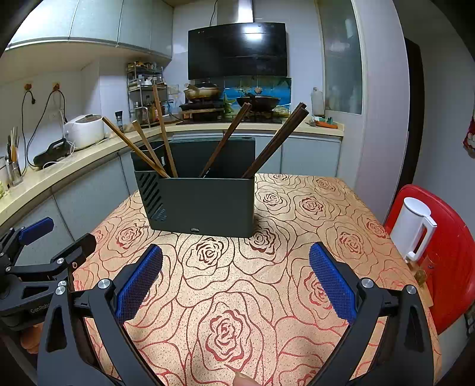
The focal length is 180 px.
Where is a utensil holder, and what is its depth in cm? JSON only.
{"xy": [216, 204], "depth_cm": 29.2}
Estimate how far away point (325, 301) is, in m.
0.192
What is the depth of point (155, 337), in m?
0.153
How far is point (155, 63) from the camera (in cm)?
122.7
